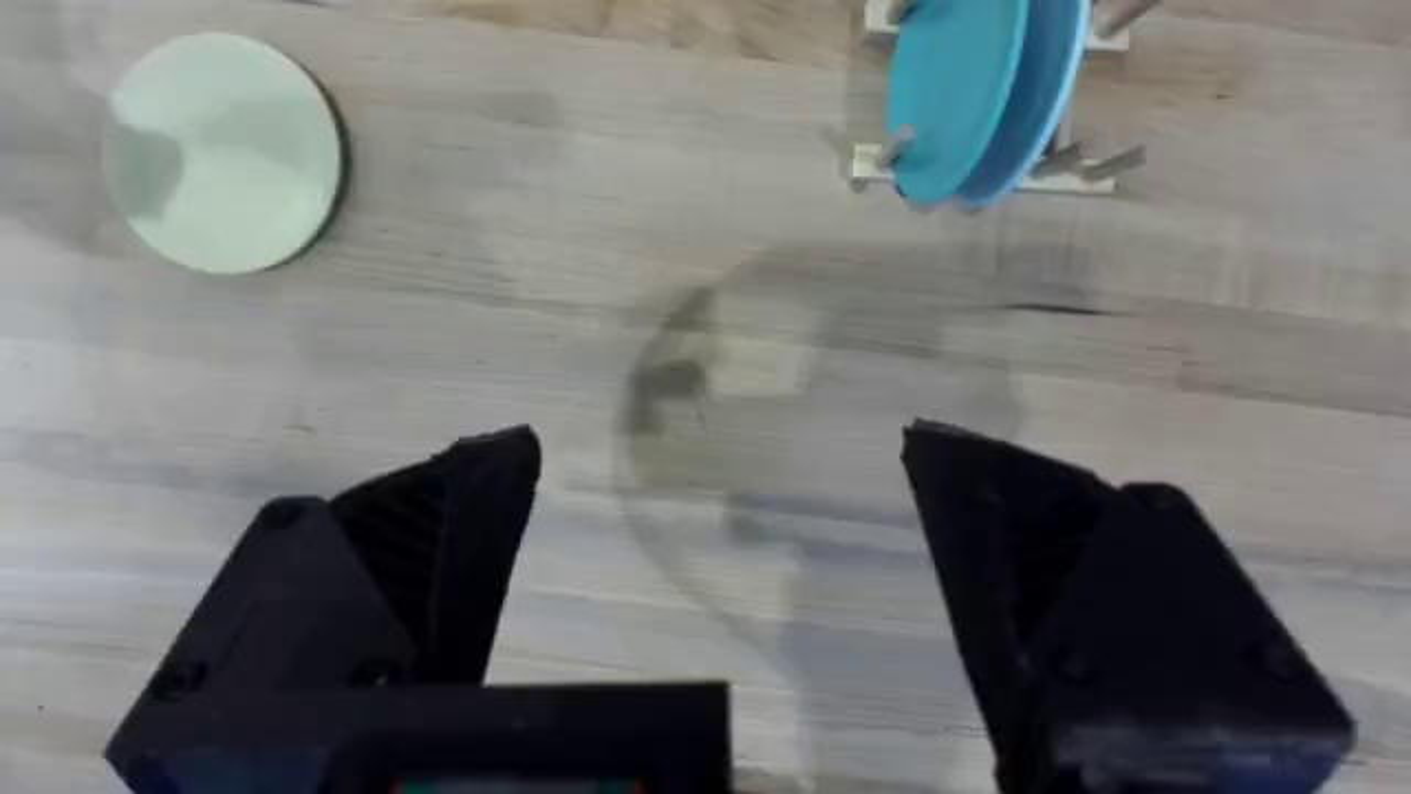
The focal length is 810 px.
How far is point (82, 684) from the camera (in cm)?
42.5
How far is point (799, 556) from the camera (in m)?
0.424
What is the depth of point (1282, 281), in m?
0.412
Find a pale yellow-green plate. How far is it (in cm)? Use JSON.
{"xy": [223, 146], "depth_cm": 39.9}
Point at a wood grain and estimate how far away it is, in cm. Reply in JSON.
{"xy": [605, 267], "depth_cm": 40.8}
